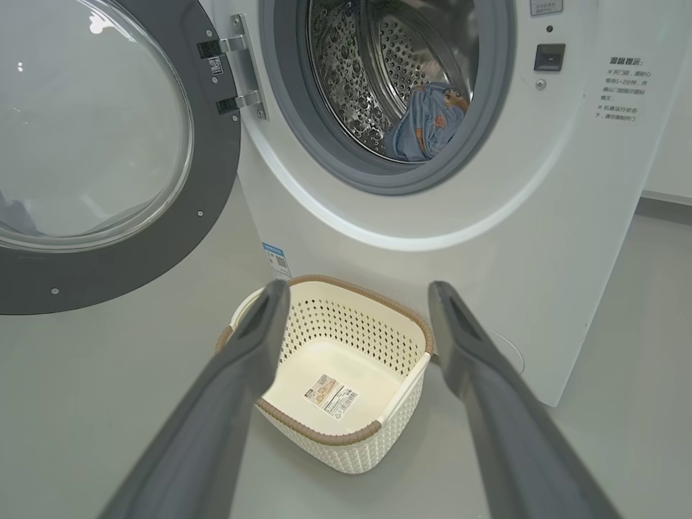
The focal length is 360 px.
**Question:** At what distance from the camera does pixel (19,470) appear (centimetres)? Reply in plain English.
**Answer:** Seen from the camera, pixel (19,470) lies at a depth of 52.5cm.

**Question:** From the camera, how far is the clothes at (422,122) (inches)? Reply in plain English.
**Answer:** The clothes at (422,122) is at a depth of 20.6in.

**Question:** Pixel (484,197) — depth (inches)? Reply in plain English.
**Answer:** The camera is separated from pixel (484,197) by 16.3in.

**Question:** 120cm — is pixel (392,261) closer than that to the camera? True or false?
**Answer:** true

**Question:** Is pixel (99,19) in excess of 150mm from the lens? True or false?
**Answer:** true

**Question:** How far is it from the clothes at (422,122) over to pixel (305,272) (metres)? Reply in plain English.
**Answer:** The real-world distance between the clothes at (422,122) and pixel (305,272) is approximately 0.333m.

